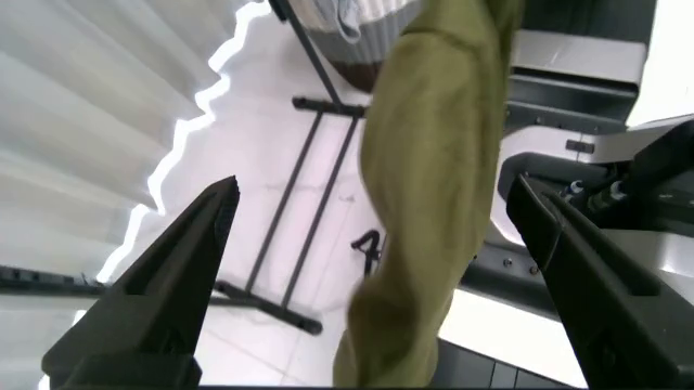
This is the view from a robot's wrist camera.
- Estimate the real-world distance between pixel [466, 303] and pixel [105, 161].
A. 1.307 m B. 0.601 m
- A
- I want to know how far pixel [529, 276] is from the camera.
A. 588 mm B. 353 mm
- B
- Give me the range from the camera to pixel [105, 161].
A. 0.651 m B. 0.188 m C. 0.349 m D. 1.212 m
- D
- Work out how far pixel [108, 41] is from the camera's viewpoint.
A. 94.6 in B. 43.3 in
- B
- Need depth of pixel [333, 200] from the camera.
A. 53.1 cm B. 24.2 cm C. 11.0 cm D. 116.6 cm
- D
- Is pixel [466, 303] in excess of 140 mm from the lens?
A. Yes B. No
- A
